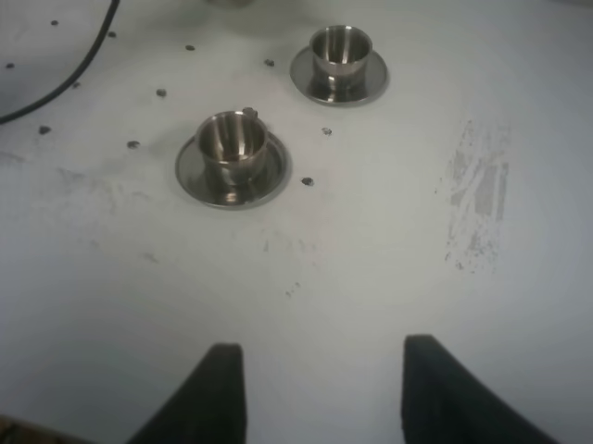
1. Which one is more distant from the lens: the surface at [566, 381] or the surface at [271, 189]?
surface at [271, 189]
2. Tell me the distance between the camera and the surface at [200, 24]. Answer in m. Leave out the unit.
0.609
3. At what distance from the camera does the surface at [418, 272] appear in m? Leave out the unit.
0.425
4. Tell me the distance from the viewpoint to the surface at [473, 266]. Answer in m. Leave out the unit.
0.429
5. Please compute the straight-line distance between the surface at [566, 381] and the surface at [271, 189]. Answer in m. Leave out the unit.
0.256
